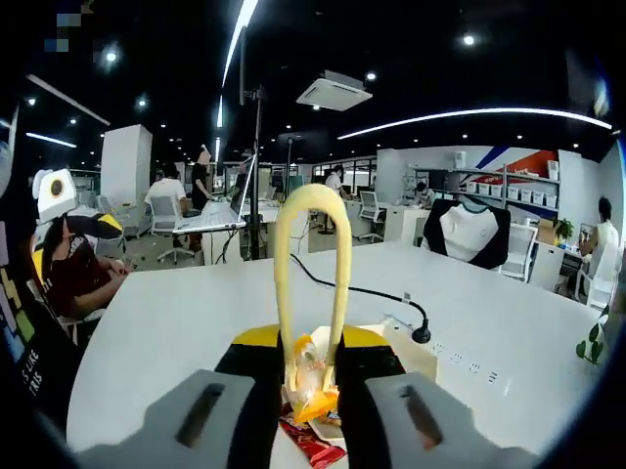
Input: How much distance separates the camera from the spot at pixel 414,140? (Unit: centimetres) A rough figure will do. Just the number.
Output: 469
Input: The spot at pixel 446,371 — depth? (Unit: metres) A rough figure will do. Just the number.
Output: 0.20
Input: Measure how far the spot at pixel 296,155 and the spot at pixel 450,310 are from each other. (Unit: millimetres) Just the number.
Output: 1847
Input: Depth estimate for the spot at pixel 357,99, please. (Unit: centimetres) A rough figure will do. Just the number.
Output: 261
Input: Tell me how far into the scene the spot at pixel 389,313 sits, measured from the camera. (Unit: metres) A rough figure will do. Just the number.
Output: 0.39
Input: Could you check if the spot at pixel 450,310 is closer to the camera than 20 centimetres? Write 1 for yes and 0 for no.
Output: 0
